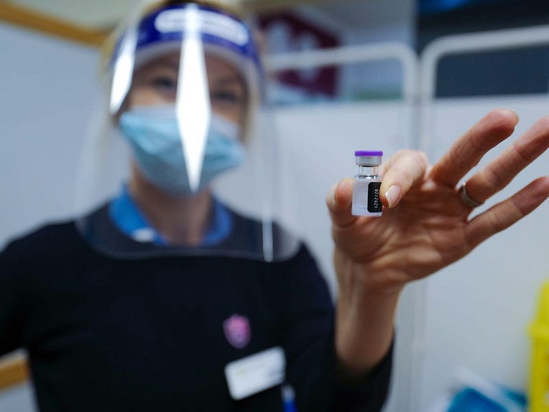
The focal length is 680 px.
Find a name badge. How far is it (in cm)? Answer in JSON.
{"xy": [255, 373], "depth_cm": 70.3}
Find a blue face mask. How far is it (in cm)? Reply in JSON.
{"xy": [169, 151], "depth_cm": 67.2}
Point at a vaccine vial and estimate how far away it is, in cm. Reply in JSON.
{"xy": [367, 184], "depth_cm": 43.1}
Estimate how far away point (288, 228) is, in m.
0.763
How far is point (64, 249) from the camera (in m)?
0.725
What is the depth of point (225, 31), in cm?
71.4
